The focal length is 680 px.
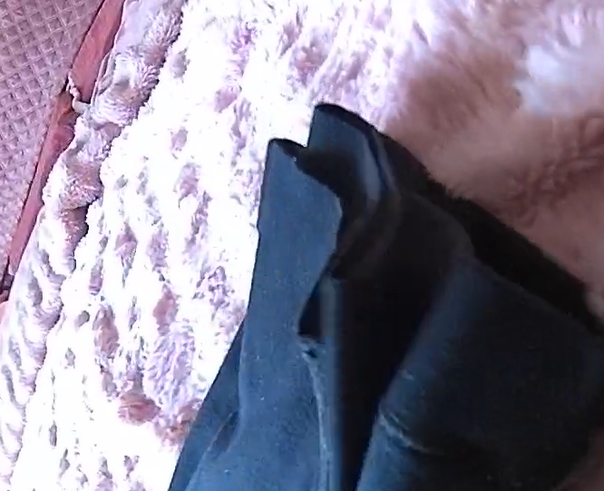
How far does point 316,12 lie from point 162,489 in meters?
0.30

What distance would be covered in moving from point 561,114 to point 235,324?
0.24 m

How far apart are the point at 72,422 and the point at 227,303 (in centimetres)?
42.1

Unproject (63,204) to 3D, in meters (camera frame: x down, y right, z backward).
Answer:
(-0.071, -0.349, -0.954)

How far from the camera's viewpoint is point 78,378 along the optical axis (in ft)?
2.39

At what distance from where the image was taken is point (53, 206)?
3.198 feet

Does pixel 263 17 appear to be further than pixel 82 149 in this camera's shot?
No

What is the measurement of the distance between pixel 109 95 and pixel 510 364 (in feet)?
2.95

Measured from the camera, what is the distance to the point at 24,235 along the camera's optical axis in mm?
2019

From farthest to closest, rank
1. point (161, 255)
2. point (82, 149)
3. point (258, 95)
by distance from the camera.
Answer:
1. point (82, 149)
2. point (161, 255)
3. point (258, 95)

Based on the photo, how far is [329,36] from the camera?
34.7 cm

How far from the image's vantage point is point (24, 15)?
187.6cm

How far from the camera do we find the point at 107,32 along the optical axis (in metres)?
1.78

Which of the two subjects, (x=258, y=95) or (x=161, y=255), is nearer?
(x=258, y=95)

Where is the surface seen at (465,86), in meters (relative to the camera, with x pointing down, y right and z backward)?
(-0.053, 0.051, -0.215)

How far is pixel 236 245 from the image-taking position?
400 mm

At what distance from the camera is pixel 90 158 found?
0.93m

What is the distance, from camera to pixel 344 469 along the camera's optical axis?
119 mm

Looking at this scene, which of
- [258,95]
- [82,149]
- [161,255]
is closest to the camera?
[258,95]

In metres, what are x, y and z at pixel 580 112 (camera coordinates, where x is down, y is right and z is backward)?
(-0.037, 0.070, -0.165)

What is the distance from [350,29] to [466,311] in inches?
9.70

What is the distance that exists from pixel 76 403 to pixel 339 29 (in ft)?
1.73
